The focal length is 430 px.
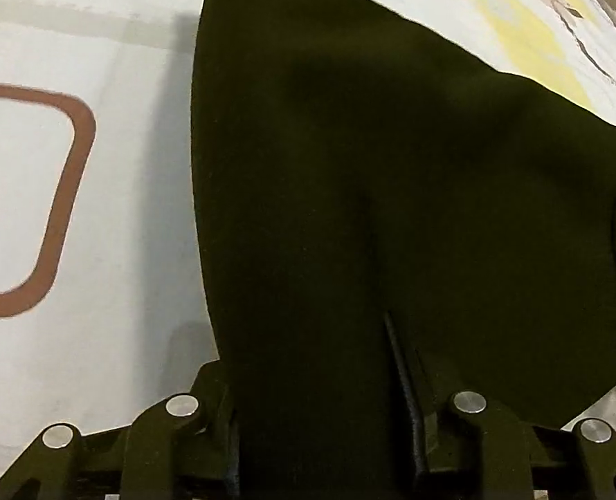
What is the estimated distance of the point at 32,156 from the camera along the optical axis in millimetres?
142

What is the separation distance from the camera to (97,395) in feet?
0.41

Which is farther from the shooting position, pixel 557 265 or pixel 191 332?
pixel 557 265

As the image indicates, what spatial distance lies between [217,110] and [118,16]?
122 millimetres

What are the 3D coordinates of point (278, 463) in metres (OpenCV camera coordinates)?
(-0.007, 0.046, 0.084)

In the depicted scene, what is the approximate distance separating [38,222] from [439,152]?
159 mm

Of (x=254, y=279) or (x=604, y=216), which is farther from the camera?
(x=604, y=216)

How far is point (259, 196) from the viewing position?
0.382 feet

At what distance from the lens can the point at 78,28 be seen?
0.561ft

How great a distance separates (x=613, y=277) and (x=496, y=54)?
0.25 m

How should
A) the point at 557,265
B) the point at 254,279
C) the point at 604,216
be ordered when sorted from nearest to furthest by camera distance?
the point at 254,279 → the point at 557,265 → the point at 604,216

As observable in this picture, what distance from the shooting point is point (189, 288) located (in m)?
0.15

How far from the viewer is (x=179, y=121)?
17.7 cm

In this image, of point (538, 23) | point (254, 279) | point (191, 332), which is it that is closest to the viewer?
point (254, 279)

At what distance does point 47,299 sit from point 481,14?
1.510 feet

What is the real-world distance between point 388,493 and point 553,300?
0.456 feet

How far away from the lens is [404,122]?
156 mm

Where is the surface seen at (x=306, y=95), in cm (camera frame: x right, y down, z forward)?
(-0.1, -5.3, 14.0)

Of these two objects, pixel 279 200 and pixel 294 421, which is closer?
pixel 294 421

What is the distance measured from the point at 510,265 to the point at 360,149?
86 millimetres

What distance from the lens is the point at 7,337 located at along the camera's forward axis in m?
0.12

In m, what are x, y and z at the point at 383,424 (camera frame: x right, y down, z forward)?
(0.017, 0.041, 0.093)

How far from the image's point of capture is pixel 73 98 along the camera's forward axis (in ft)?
0.52
